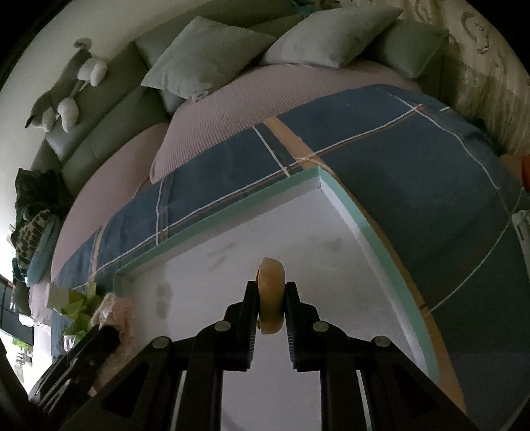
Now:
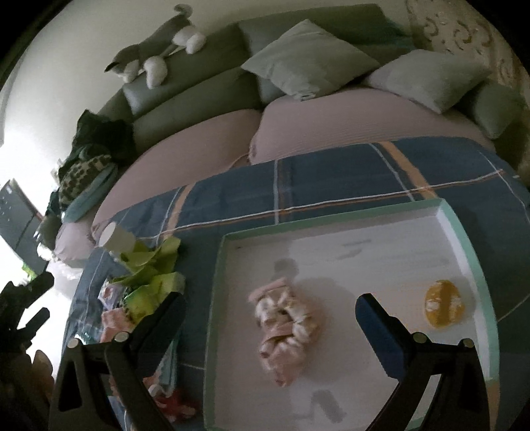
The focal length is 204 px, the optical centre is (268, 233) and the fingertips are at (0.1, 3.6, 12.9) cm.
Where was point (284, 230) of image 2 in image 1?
[155, 256]
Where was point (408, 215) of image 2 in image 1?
[280, 199]
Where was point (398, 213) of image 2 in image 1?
[265, 201]
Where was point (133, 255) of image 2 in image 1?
[69, 307]
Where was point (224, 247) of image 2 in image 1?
[117, 284]
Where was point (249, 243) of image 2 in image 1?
[137, 274]
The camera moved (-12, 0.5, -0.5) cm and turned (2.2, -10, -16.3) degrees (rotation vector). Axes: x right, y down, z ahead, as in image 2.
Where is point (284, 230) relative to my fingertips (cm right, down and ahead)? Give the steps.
In image 1: (155, 256)
Lens distortion: too large to triangulate
Estimated depth: about 24.4 cm
Right of the camera = (x - centre x) * depth / focal length = (284 - 268) * 24.4 / 204 = 1.9 cm
Down from the camera = (y - centre y) * depth / focal length = (230 - 233) * 24.4 / 204 = -0.4 cm
From the fingertips = (right, down, depth) - fingertips = (1.9, -0.4, 24.4) - (0.1, 3.6, 12.9) = (1.8, -4.0, 11.5) cm
Between the fingers? no
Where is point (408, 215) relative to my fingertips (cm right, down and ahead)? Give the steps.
In image 1: (280, 199)
Lens distortion: too large to triangulate
Estimated depth: about 20.9 cm
Right of the camera: about 17.5 cm
Down from the camera: about -2.2 cm
From the fingertips = (right, down, depth) - fingertips = (17.5, -2.2, 20.9) - (0.1, 3.6, 12.9) = (17.4, -5.8, 8.0) cm
Between the fingers? no
